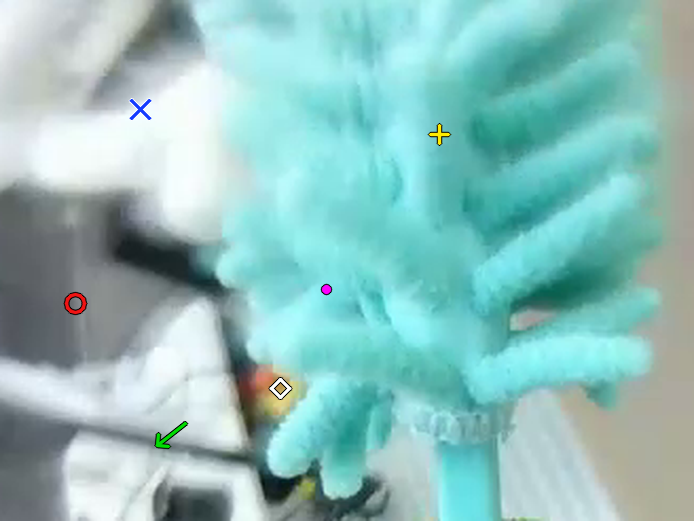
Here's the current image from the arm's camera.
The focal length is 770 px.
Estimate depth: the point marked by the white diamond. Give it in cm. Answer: 118.6
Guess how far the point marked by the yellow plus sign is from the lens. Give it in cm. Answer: 9.7
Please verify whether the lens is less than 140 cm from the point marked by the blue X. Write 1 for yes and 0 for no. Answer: 1
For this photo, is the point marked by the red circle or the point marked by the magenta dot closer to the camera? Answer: point marked by the magenta dot
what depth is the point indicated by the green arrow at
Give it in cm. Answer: 73.9
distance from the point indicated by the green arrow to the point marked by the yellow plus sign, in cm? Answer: 70.2
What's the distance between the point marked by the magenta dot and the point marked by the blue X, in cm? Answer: 96.2
